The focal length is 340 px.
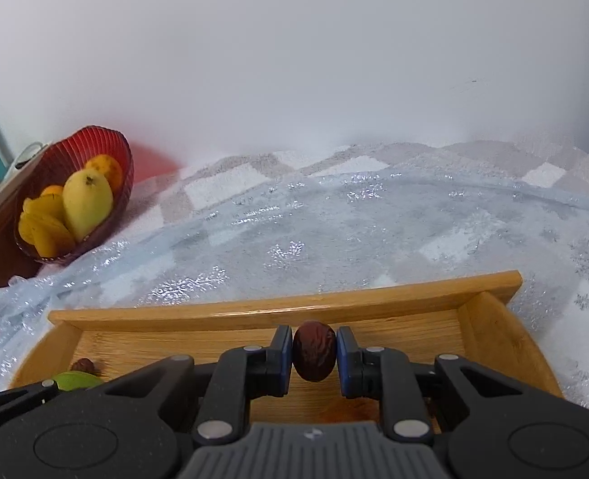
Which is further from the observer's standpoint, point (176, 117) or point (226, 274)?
point (176, 117)

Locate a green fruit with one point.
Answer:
(73, 380)

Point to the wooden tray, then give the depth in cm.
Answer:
[292, 309], 20.2 cm

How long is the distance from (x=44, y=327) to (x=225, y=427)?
34.1 cm

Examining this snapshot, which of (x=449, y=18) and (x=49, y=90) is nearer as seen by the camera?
(x=449, y=18)

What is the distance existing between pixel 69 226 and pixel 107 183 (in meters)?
0.07

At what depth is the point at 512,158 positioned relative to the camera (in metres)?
0.34

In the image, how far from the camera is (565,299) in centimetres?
17.9

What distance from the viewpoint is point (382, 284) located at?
233 millimetres

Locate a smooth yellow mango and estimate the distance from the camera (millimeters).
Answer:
(87, 203), 351 millimeters

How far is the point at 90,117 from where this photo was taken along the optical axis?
1.574 feet

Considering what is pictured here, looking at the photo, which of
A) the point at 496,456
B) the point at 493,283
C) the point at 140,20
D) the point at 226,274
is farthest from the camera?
the point at 140,20

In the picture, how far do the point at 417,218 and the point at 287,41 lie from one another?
0.931ft

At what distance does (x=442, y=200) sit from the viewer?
292 millimetres

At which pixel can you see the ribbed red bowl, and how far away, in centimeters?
(113,144), 42.7 centimeters

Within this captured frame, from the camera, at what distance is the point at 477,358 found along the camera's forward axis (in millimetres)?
158

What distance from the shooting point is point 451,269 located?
22.7 cm

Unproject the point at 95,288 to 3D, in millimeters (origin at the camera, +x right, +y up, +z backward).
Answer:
(-210, -49, -307)

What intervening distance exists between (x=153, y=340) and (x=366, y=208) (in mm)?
217

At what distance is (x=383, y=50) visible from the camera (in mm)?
371

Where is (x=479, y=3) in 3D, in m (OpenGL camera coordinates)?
(0.224, 0.300, -0.296)
